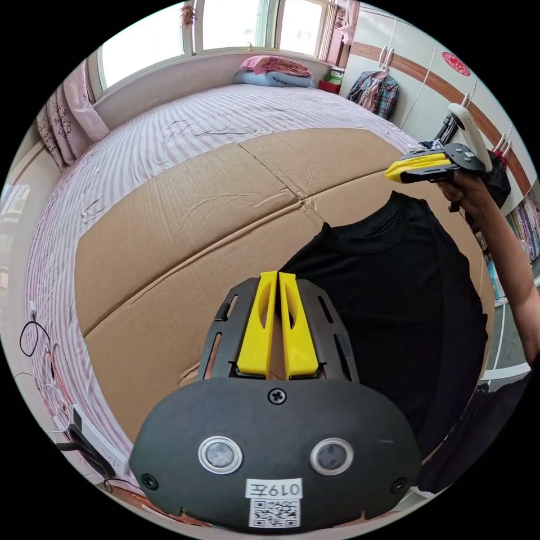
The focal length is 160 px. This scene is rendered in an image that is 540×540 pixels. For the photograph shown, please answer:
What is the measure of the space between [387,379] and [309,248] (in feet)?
0.759

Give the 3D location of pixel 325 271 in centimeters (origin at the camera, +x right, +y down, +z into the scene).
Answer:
(7.5, -0.5, 21.8)

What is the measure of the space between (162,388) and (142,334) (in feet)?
0.279

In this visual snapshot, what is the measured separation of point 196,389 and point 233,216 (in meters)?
0.244

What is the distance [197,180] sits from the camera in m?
0.270

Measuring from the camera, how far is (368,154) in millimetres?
365

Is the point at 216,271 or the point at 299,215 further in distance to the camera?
the point at 299,215

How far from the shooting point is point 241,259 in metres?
0.222

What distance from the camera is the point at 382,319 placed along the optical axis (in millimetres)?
192

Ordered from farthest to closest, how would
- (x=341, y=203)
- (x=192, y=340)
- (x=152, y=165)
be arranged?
1. (x=152, y=165)
2. (x=341, y=203)
3. (x=192, y=340)

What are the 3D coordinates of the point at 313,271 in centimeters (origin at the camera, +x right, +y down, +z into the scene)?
(5.7, -0.5, 21.8)

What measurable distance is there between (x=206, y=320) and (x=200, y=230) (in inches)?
5.50

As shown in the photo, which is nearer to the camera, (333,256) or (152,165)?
(333,256)

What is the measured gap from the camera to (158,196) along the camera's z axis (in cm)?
25.4

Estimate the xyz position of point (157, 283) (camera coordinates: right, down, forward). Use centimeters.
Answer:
(-17.4, 1.3, 20.2)

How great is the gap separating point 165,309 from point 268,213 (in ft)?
0.714

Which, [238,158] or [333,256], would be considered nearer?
[333,256]

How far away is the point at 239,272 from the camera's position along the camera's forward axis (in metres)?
0.216

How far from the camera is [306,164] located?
12.03 inches

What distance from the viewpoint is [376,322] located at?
191 mm

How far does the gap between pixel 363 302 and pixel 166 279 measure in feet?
0.946

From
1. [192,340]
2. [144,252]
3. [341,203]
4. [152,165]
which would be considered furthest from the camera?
[152,165]

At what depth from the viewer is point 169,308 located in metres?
0.193
